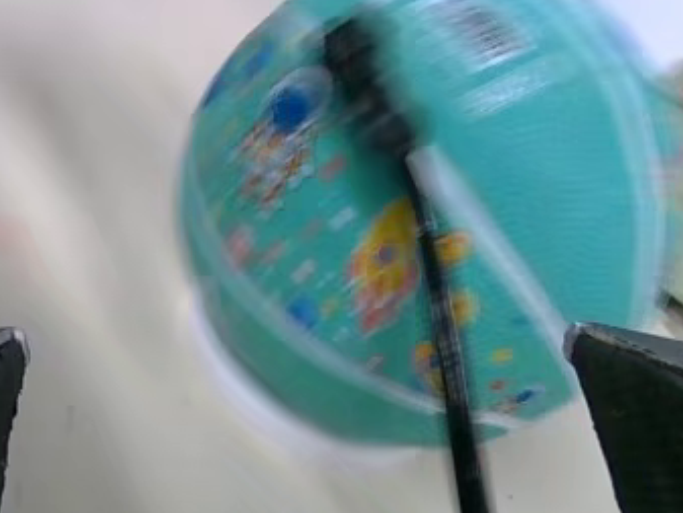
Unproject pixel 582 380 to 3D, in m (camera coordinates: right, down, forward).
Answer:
(0.030, 0.016, 0.105)

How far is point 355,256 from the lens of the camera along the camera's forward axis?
0.237m

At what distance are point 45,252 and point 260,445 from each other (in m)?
0.127

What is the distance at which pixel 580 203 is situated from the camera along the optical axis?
0.776 ft

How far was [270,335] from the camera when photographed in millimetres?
258

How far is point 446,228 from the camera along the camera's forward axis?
9.16 inches

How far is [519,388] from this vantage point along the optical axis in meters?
0.247

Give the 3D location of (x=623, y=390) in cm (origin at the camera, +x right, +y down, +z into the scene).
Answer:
(3.2, 1.5, 9.4)

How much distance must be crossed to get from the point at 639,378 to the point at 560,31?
179 millimetres

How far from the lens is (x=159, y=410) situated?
0.286 m

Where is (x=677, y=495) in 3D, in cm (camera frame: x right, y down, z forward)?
(3.4, 2.4, 8.3)

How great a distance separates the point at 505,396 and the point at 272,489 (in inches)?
3.54

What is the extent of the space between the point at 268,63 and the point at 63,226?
0.475 ft

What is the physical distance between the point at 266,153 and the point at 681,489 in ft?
0.602

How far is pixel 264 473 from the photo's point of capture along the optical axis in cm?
28.4

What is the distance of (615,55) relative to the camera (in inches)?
9.82

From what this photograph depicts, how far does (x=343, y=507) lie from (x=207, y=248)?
0.107 metres

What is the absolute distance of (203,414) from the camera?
29.5 cm
